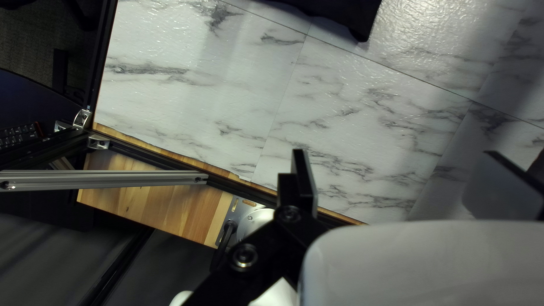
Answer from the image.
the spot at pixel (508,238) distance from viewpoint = 7.4 cm
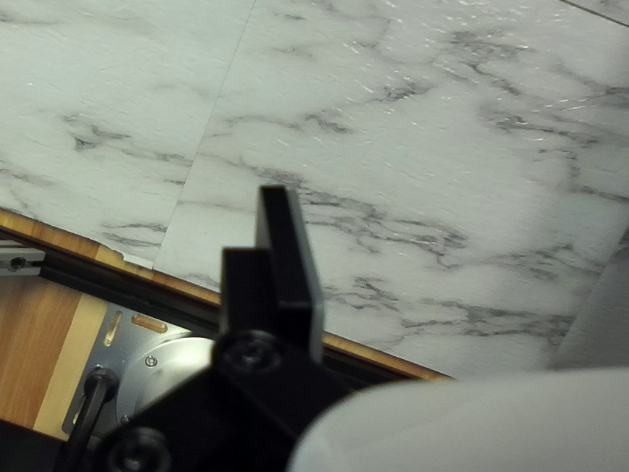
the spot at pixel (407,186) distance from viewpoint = 56.2 cm
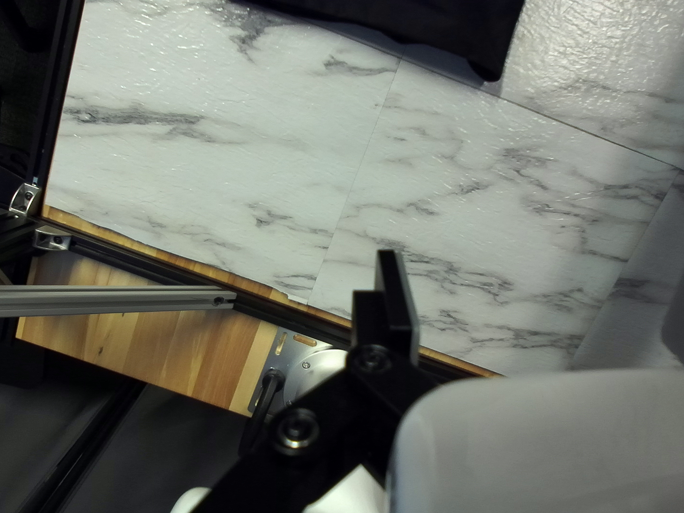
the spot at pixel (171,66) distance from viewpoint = 49.7 cm
